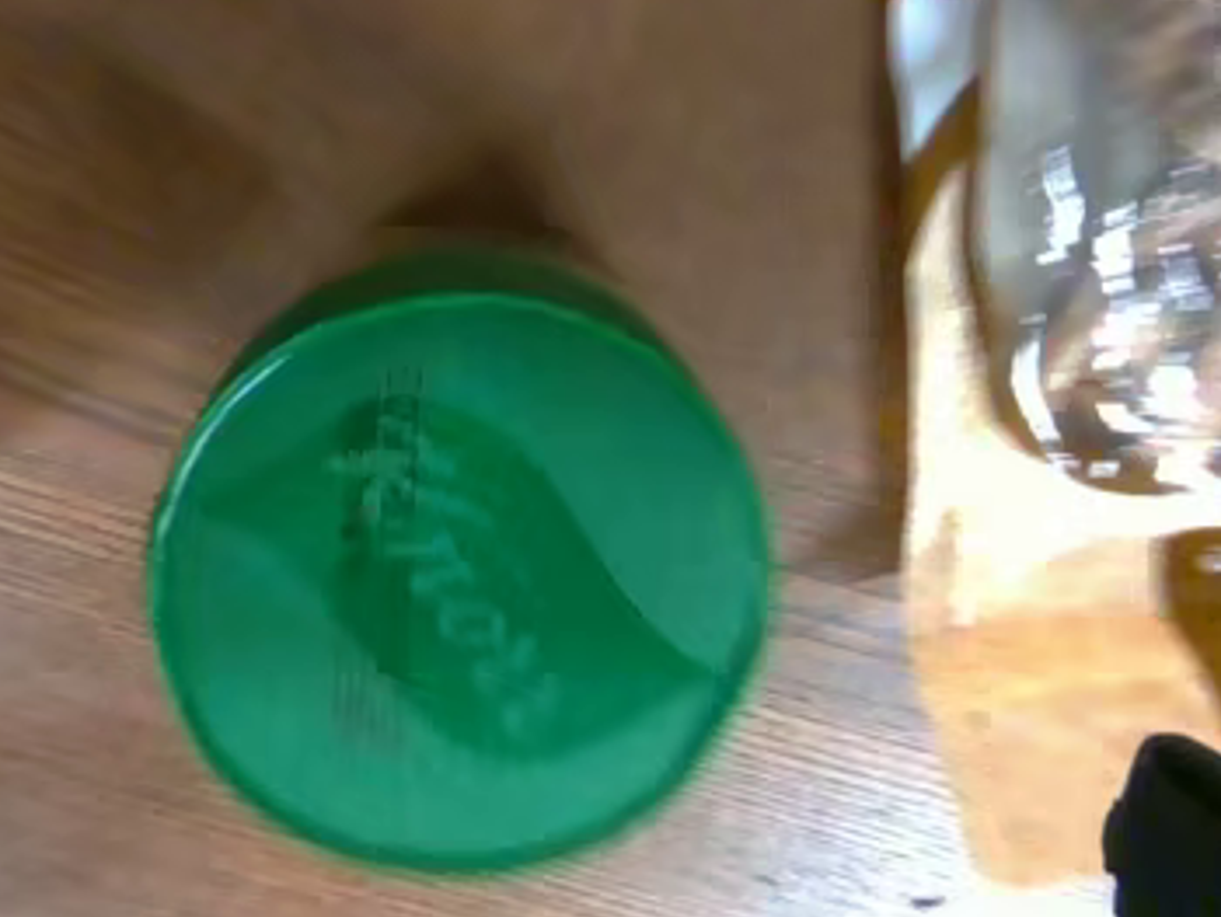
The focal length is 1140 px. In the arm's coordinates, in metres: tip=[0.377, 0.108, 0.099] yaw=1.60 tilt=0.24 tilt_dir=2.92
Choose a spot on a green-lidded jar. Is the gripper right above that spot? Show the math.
Green-lidded jar: at (462, 545)
Where the gripper would land: (523, 676)
Gap right in the picture ≈ -0.007 m
Gap up in the picture ≈ 0.015 m
Picture right, in the arm's axes = (cos(yaw), sin(yaw)) = (cos(1.60), sin(1.60)) = (-0.029, 1.000)
Picture up, in the arm's axes = (-sin(yaw), cos(yaw)) = (-1.000, -0.029)
Move = gap right · picture right + gap up · picture up = -0.007 · (-0.029, 1.000) + 0.015 · (-1.000, -0.029) = (-0.015, -0.007) m
Target = tip + move = (0.377, 0.108) + (-0.015, -0.007) = (0.362, 0.101) m
Distance to move = √((-0.015)² + (-0.007)²) = 0.017 m
Lined up (within 0.02 m)? 0.017 < 0.02, so yes
